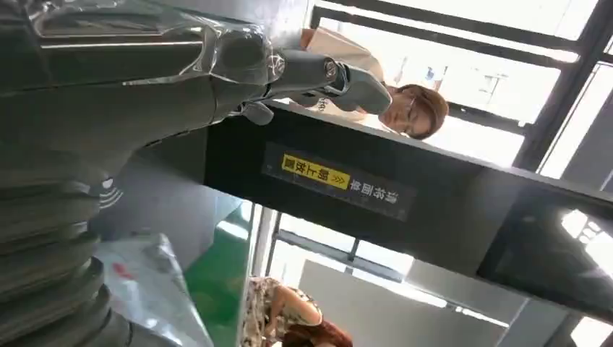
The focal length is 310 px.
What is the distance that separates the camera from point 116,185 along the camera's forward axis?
1.006ft
